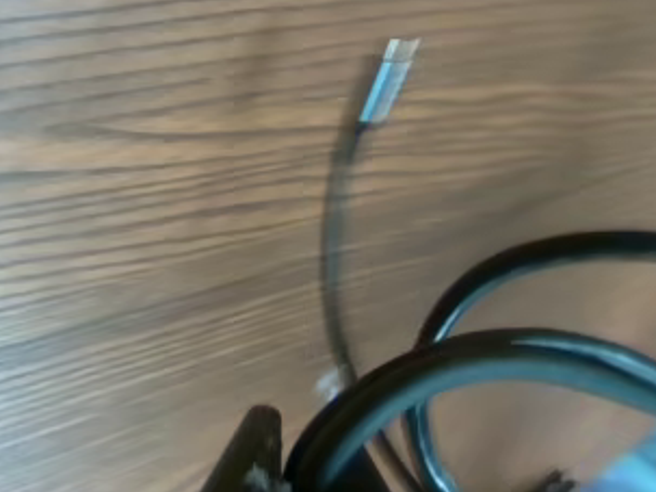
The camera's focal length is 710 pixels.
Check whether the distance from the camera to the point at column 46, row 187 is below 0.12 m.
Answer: no
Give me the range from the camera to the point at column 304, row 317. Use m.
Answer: 0.333 m
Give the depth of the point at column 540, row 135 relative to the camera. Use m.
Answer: 0.414 m
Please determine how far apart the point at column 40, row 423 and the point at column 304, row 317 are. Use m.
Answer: 0.125 m
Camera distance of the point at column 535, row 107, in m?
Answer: 0.399 m
